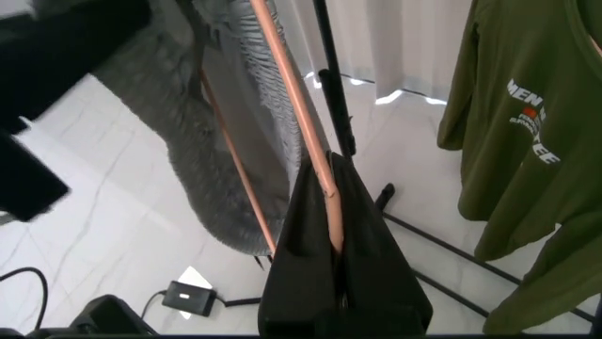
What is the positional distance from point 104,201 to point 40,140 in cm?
103.2

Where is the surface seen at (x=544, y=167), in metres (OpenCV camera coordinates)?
(0.328, -0.002, 0.402)

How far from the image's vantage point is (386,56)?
138.1 centimetres

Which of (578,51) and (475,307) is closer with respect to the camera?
(578,51)

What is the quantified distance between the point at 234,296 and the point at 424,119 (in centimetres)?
112.9

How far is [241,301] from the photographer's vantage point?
3.804 ft

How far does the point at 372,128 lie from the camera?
1.47 meters

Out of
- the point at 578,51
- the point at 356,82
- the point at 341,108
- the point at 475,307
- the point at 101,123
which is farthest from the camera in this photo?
the point at 101,123

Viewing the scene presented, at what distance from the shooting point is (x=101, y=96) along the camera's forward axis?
91.67 inches

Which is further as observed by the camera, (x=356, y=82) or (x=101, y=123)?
(x=101, y=123)

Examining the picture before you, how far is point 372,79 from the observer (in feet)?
5.21

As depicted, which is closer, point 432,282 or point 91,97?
point 432,282

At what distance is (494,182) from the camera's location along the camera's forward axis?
0.56 meters

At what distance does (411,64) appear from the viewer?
140.5 centimetres

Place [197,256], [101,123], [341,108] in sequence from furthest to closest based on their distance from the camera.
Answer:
[101,123] → [197,256] → [341,108]

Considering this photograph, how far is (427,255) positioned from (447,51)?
0.81 metres

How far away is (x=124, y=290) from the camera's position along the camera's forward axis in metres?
1.33

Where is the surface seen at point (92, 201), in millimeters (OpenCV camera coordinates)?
(-1155, 182, 1695)

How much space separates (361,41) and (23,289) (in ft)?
6.67

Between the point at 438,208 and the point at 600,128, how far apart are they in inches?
35.93

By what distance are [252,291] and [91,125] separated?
5.817 feet

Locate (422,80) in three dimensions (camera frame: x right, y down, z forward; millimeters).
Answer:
(584, -414, 1427)

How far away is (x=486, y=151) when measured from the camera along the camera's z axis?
1.724 feet
